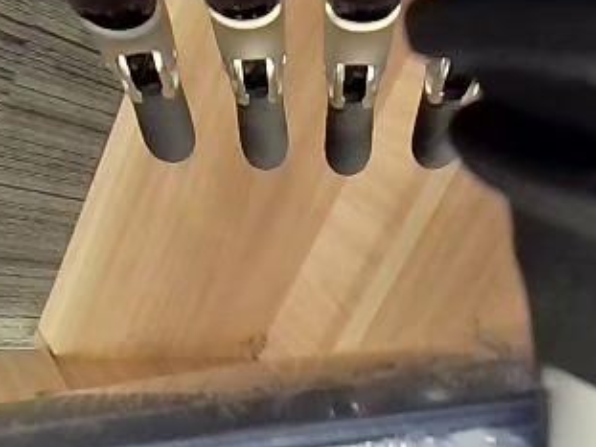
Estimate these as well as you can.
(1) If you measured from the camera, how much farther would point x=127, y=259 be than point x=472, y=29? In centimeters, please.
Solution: 70.3
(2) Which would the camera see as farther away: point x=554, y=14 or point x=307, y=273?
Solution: point x=307, y=273
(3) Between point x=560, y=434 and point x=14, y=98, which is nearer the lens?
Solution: point x=560, y=434
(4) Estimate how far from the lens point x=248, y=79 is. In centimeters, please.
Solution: 16.5
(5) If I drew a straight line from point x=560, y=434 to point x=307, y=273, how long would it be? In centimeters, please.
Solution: 85.7
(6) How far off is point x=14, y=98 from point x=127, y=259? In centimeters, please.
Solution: 22.4
